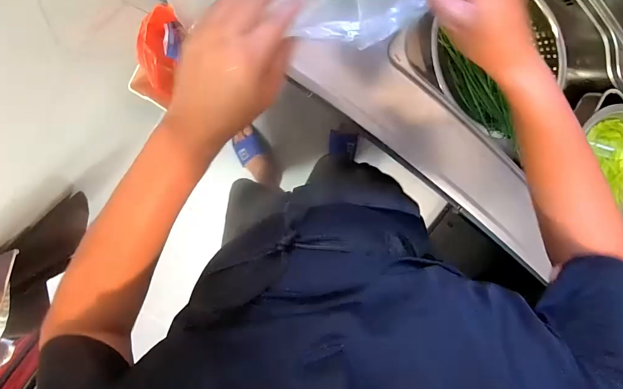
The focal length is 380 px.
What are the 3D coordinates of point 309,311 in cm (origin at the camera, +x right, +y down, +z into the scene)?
(-0.1, 8.5, 26.2)

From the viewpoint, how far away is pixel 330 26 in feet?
1.34

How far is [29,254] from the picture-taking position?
2.264ft

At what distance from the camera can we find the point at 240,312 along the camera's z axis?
0.902ft

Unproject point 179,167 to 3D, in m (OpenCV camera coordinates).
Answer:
(-0.113, -0.024, 0.310)

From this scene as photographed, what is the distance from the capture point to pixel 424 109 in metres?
0.54

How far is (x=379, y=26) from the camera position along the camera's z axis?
0.39 metres

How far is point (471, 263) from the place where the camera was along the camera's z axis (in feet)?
4.55

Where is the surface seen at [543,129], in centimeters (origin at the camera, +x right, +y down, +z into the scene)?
(19.9, -5.5, 27.4)

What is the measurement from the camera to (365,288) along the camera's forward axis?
0.28 meters

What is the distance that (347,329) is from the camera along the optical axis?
240 millimetres

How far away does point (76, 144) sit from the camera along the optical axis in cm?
66.4
